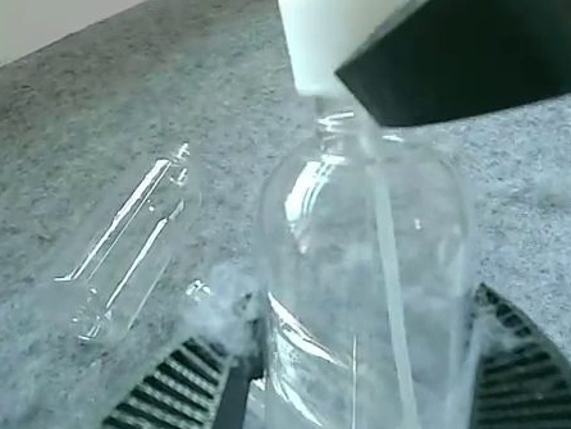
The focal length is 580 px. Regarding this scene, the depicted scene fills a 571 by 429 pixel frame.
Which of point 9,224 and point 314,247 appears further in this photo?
point 9,224

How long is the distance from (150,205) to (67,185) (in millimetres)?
58

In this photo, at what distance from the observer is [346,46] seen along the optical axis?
86 mm

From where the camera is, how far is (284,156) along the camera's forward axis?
0.334 meters

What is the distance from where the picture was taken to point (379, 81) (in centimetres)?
7.8

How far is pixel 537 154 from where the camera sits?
313mm

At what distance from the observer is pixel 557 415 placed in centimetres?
8.6

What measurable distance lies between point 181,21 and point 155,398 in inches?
17.21

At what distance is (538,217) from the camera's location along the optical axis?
278 mm

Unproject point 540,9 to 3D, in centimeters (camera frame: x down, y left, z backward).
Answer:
(-1.8, -2.3, -5.1)

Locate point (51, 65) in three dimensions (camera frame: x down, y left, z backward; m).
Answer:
(-0.113, 0.178, -0.445)

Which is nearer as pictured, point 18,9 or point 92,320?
point 92,320

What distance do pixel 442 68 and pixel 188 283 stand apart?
0.220 m

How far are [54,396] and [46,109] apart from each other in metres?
0.232

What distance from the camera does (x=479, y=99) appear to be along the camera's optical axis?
64 mm

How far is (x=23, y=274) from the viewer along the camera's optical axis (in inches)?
11.25

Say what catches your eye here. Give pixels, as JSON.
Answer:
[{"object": "clear bottle", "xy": [318, 293]}]

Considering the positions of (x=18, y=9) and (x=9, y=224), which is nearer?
(x=9, y=224)
